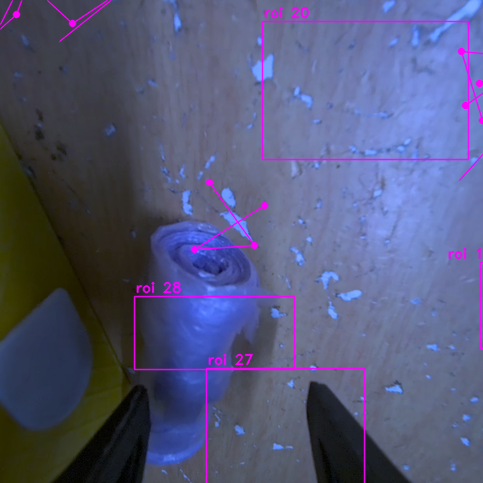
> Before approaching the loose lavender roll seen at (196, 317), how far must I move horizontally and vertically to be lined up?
0.8 cm left; 3.5 cm up
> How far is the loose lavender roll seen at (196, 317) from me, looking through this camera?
Approx. 7.9 cm
